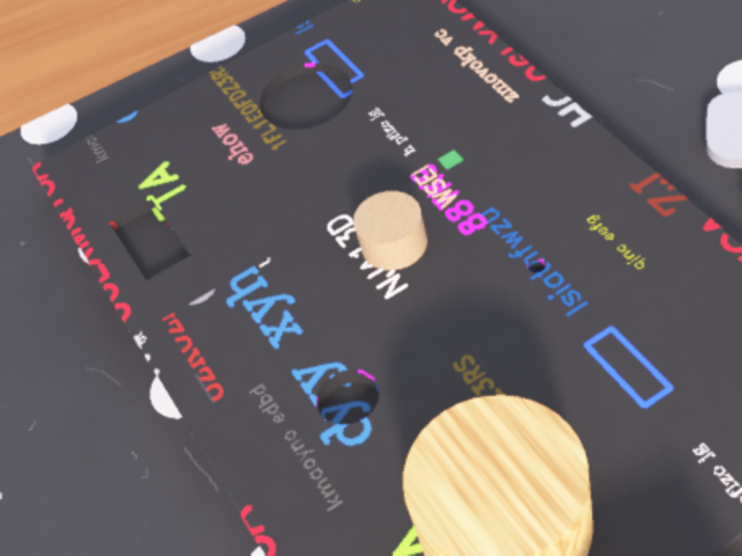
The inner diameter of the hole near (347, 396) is 0.5 inches.
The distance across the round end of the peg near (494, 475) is 1.3 inches.
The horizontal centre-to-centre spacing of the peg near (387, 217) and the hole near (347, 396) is 1.7 inches.
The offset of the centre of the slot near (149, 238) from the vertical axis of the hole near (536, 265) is 3.8 inches.
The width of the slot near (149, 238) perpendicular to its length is 0.5 inches.
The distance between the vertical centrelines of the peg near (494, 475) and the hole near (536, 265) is 2.5 inches.
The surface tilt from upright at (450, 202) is 90°.
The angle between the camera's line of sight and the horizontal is 51°.
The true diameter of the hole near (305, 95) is 1.0 inches.
